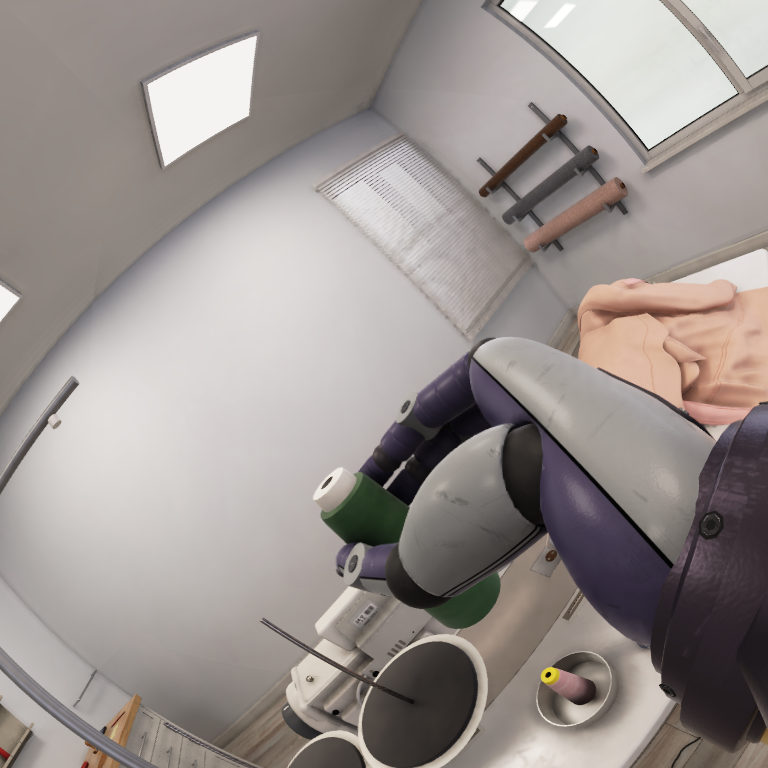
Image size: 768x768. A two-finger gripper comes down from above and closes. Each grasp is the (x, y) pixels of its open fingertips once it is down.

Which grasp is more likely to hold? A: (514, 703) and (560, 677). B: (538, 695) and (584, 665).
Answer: B

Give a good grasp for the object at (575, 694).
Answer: [[551, 698], [573, 665]]

